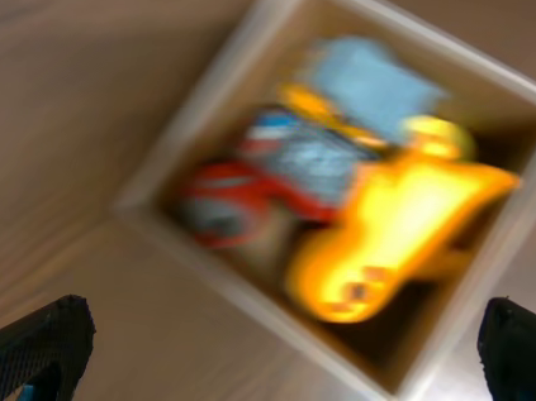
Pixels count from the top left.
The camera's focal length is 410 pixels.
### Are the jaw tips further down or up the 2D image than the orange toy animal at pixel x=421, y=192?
Down.

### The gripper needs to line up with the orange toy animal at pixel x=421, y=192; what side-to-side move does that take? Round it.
Right 3 in.

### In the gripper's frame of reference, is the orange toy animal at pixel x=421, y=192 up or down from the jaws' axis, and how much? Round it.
Down 2 in.

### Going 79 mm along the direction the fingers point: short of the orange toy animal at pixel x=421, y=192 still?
Yes.

